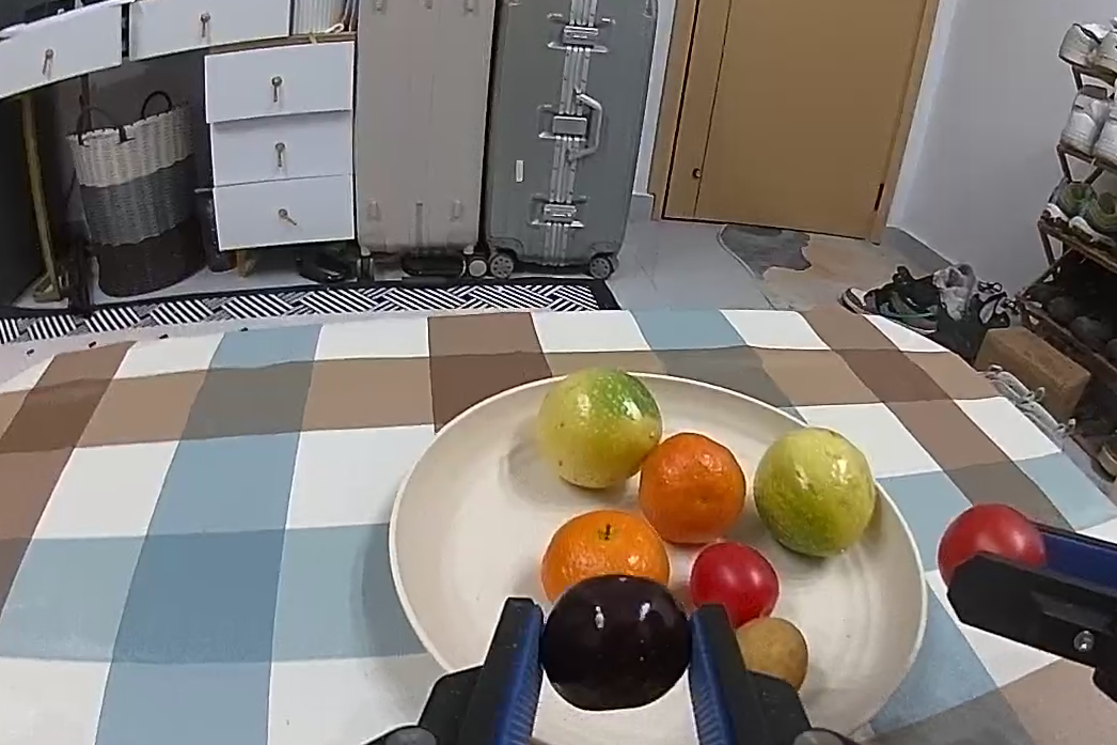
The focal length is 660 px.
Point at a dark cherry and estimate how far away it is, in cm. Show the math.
Location: (617, 640)
Opposite edges: (615, 575), (615, 709)
Span in the image = 709 - 575 = 134 px
Actual span ≈ 2.8 cm
Distance from the camera = focal length × actual span / span in the image = 660 × 2.8 / 134 = 13.8 cm
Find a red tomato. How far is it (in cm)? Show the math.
Location: (736, 578)
Opposite edges: (694, 560), (773, 604)
Span in the image = √((773 - 694)² + (604 - 560)²) = 90 px
Actual span ≈ 3.9 cm
Distance from the camera = focal length × actual span / span in the image = 660 × 3.9 / 90 = 28.6 cm
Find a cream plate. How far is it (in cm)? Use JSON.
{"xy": [481, 506], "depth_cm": 31.8}
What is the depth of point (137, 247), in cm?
151.5
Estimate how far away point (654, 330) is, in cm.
50.9
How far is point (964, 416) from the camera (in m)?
0.48
